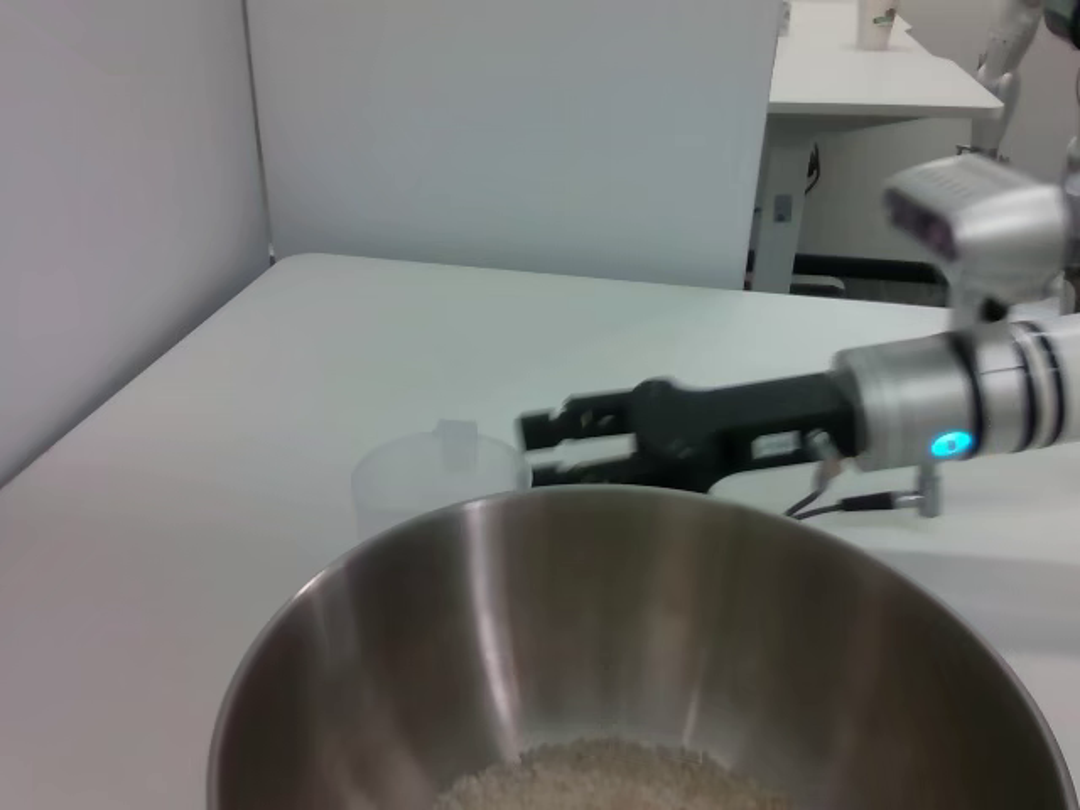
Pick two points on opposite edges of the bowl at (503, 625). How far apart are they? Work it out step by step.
Actual size ≈ 21.5 cm
Opposite edges: (252, 648), (989, 648)
Size in pixels = 989 - 252 = 737 px
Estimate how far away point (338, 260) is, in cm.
81.7
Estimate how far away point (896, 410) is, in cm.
43.5
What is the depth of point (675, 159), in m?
0.758
